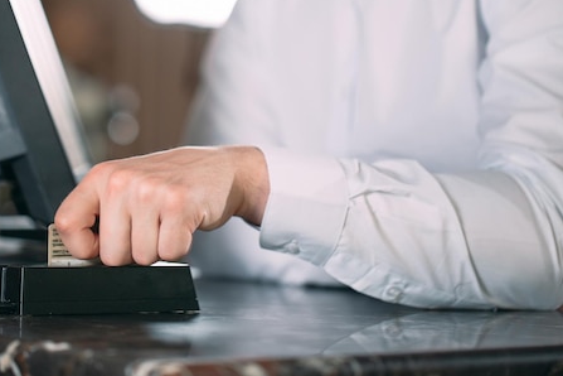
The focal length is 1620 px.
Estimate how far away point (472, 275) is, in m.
1.17
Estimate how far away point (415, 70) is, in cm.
152.4
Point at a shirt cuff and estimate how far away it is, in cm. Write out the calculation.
Pixel: (304, 205)
Opposite edges: (301, 155), (306, 260)
Apparent size = √((306 − 301)² + (260 − 155)²) = 105 px
Real size ≈ 7.3 cm
Distance = focal length × real size ÷ apparent size = 1620 × 7.3 ÷ 105 = 112.6 cm
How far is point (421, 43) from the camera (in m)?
1.52
